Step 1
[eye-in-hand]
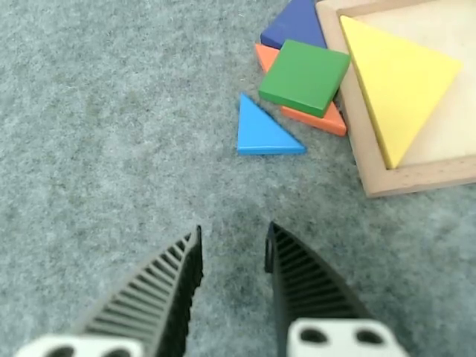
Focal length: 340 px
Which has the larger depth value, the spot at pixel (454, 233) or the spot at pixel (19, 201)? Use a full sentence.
Of the spot at pixel (454, 233) and the spot at pixel (19, 201), the one with the larger depth is the spot at pixel (19, 201).
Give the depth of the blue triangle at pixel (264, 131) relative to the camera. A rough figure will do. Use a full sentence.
From where the picture was taken, the blue triangle at pixel (264, 131) is about 0.16 m away.
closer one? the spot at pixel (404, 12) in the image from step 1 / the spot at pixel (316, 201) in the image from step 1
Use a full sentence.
Between the spot at pixel (404, 12) in the image from step 1 and the spot at pixel (316, 201) in the image from step 1, the one that comes first in depth is the spot at pixel (316, 201) in the image from step 1.
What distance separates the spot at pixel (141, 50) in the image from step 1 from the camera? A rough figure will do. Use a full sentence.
Measured from the camera, the spot at pixel (141, 50) in the image from step 1 is 0.19 m away.
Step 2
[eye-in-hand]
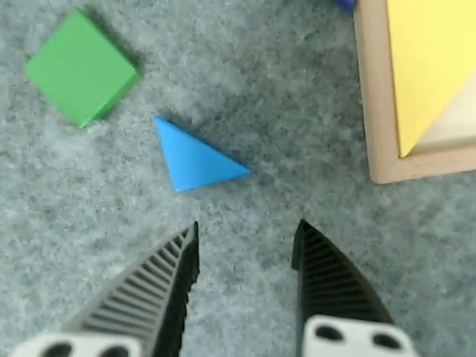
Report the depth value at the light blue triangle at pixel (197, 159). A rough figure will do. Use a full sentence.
The distance between the lens and the light blue triangle at pixel (197, 159) is 0.14 m.
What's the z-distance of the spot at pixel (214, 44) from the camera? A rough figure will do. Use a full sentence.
The camera depth at the spot at pixel (214, 44) is 0.14 m.
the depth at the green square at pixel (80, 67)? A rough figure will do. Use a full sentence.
From the viewpoint of this photo, the green square at pixel (80, 67) is 0.14 m away.
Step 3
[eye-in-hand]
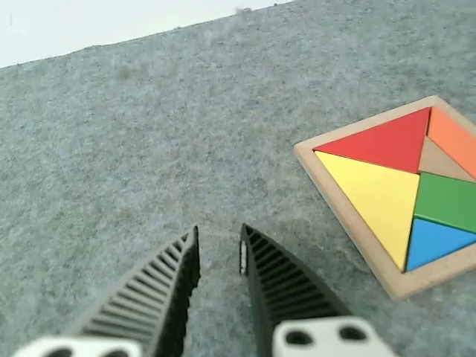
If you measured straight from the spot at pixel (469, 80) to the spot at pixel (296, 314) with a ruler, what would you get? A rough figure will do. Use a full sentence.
A string stretched from the spot at pixel (469, 80) to the spot at pixel (296, 314) would measure 0.25 m.
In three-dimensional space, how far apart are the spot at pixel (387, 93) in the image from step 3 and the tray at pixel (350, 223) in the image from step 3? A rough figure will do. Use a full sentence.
The spot at pixel (387, 93) in the image from step 3 and the tray at pixel (350, 223) in the image from step 3 are 0.12 m apart.
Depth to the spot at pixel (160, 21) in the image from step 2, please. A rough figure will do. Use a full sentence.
From the lens, the spot at pixel (160, 21) in the image from step 2 is about 0.14 m away.
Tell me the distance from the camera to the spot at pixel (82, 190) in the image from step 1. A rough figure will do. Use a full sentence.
The camera is separated from the spot at pixel (82, 190) in the image from step 1 by 0.17 m.
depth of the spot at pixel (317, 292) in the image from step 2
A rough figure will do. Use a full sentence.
From where the picture was taken, the spot at pixel (317, 292) in the image from step 2 is about 0.09 m away.
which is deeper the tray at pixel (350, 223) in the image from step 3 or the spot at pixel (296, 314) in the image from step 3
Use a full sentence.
Of the tray at pixel (350, 223) in the image from step 3 and the spot at pixel (296, 314) in the image from step 3, the one with the larger depth is the tray at pixel (350, 223) in the image from step 3.
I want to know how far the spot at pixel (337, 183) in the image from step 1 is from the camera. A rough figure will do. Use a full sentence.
The spot at pixel (337, 183) in the image from step 1 lies at roughly 0.15 m from the camera.
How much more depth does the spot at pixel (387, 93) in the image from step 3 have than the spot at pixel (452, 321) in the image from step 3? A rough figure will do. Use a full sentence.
The depth gap between the spot at pixel (452, 321) in the image from step 3 and the farther spot at pixel (387, 93) in the image from step 3 is 0.09 m.
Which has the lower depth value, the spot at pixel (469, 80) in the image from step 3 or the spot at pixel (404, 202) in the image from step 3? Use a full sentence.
Between the spot at pixel (469, 80) in the image from step 3 and the spot at pixel (404, 202) in the image from step 3, the lens is nearest to the spot at pixel (404, 202) in the image from step 3.
